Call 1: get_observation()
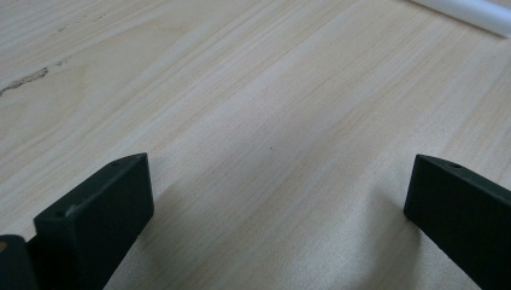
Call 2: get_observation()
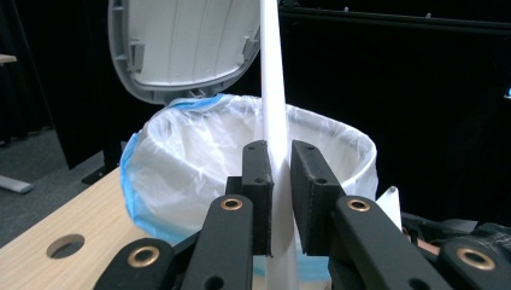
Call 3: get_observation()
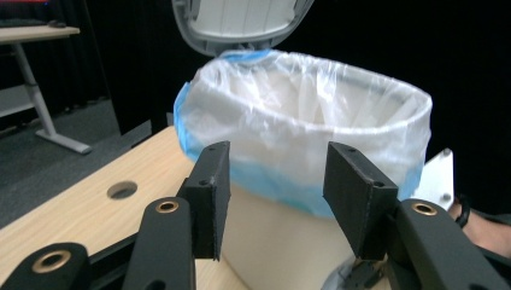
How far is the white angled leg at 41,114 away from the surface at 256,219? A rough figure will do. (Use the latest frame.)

That's roughly 204 centimetres.

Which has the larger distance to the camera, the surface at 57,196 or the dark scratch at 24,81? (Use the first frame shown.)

The dark scratch at 24,81 is further.

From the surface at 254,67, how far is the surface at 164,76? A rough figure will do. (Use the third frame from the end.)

Roughly 4 centimetres in a straight line.

